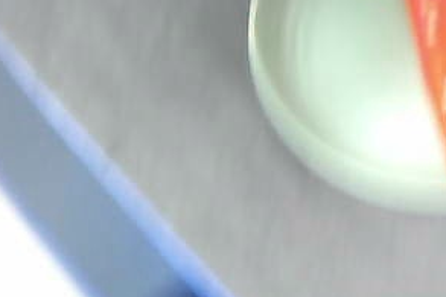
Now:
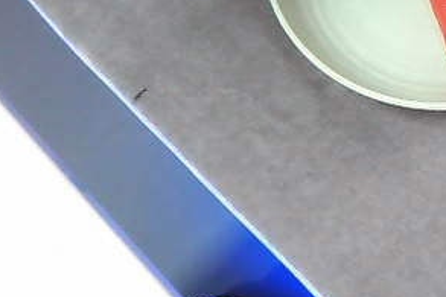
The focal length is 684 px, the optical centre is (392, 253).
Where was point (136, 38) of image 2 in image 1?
[111, 96]
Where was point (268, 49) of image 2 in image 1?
[251, 118]
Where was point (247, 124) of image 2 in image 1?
[223, 196]
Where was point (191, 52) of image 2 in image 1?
[169, 115]
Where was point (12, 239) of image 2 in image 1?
out of view
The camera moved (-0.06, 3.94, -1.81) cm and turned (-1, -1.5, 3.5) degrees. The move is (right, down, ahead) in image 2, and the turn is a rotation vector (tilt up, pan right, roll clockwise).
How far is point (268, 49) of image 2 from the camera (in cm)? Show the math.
Same point in image 1: (251, 118)
Lens distortion: small
Without the rotation = (251, 118) rotated by (1, 1.5, -3.5) degrees = (261, 115)
Shift in y = 115 - 49 = 66 px
Pixels from centre = 115 - 253 = -138 px
Depth = (focal length × move down - pixels from centre × move ahead) / shift = (684 × 3.94 - (-138) × (-1.81)) / 66 = (2694.96 - 249.78) / 66 = 2445.18 / 66 = 37.0 cm
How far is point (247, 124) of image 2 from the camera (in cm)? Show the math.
Same point in image 1: (223, 196)
Lens distortion: small
Without the rotation = (223, 196) rotated by (1, 1.5, -3.5) degrees = (238, 194)
Shift in y = 194 - 124 = 70 px
Pixels from centre = 194 - 253 = -59 px
Depth = (focal length × move down - pixels from centre × move ahead) / shift = (684 × 3.94 - (-59) × (-1.81)) / 70 = (2694.96 - 106.79) / 70 = 2588.17 / 70 = 37.0 cm
